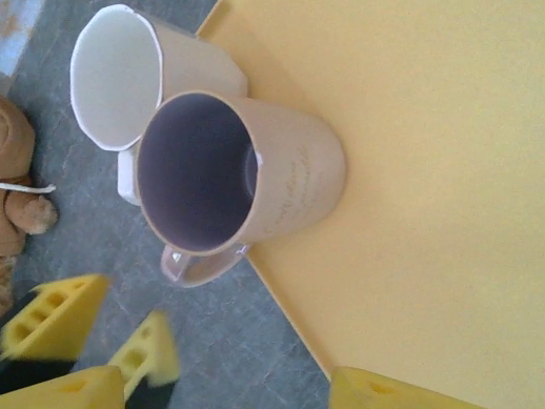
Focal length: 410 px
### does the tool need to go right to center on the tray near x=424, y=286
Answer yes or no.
yes

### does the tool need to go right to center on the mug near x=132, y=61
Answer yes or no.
no

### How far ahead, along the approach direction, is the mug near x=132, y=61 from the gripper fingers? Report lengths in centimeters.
22.7

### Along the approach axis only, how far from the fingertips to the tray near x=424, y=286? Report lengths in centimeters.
15.2

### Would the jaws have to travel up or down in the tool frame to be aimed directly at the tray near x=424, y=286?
down

